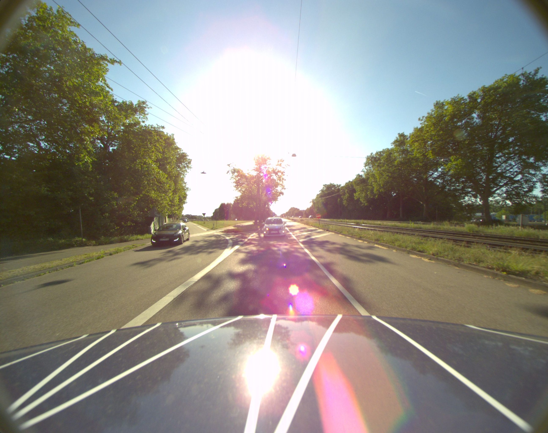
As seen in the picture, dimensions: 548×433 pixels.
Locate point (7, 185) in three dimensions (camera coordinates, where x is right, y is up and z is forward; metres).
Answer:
(-15.52, 1.90, 11.14)

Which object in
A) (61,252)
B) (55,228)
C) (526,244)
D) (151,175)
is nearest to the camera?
(526,244)

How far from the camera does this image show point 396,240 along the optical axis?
30.6 ft

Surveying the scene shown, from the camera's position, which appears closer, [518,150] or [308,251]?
[308,251]

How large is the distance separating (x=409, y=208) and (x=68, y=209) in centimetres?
6083

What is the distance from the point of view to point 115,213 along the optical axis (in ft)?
61.6

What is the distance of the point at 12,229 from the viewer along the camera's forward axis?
1135 cm

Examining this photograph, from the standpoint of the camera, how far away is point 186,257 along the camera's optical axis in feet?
28.4

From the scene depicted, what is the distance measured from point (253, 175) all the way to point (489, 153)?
32184 mm

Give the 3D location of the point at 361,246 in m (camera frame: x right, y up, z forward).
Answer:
(4.46, -1.42, 9.92)

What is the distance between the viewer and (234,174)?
3315 cm

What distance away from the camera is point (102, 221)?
60.1 feet

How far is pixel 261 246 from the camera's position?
10.9 meters

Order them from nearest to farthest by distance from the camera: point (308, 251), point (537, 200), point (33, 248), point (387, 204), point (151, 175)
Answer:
point (308, 251), point (33, 248), point (151, 175), point (537, 200), point (387, 204)

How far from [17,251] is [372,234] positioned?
19148 millimetres

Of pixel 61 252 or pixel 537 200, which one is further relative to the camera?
pixel 537 200

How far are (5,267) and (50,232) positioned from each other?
10422 mm

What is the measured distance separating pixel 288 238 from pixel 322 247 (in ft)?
14.6

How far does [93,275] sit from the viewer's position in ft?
20.8

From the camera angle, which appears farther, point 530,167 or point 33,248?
point 530,167

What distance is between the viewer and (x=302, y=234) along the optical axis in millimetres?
17109

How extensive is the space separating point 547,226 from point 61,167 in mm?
50557

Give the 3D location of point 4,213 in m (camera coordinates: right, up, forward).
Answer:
(-15.59, 0.32, 11.10)
